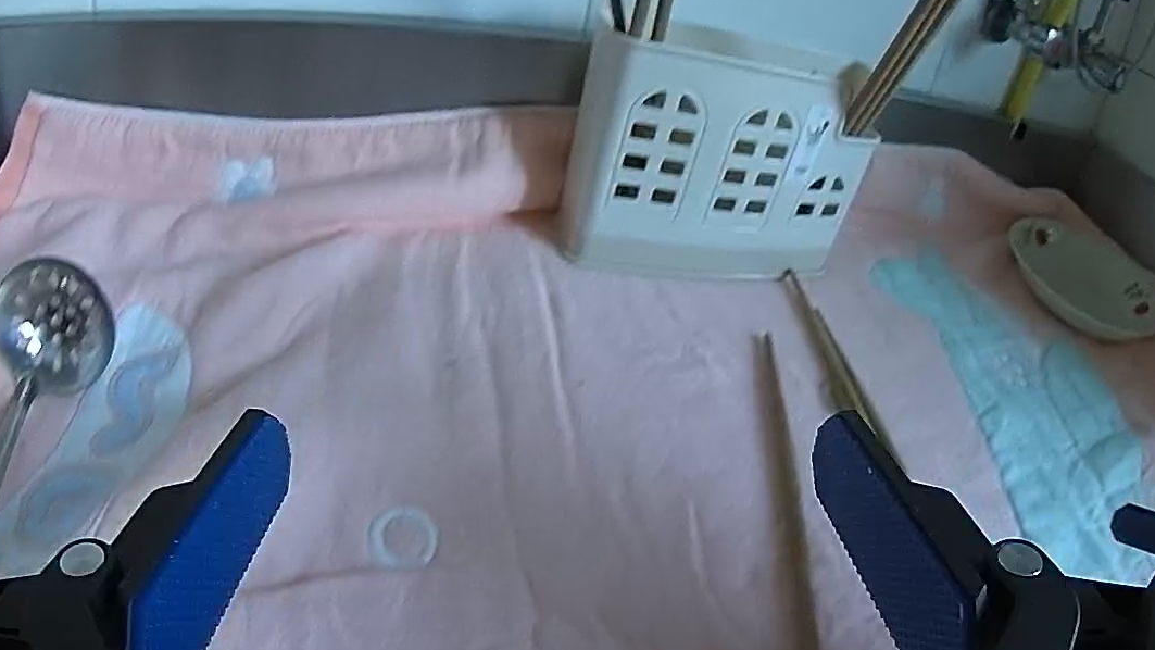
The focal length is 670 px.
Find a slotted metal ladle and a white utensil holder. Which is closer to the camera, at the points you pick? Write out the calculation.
Slotted metal ladle: pixel (52, 329), depth ≈ 23.4 cm
White utensil holder: pixel (710, 158), depth ≈ 37.3 cm
Depths: 23.4 < 37.3
Closer to the camera: slotted metal ladle
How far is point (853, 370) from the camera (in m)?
0.362
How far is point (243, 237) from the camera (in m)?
0.356
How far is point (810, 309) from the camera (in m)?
0.400
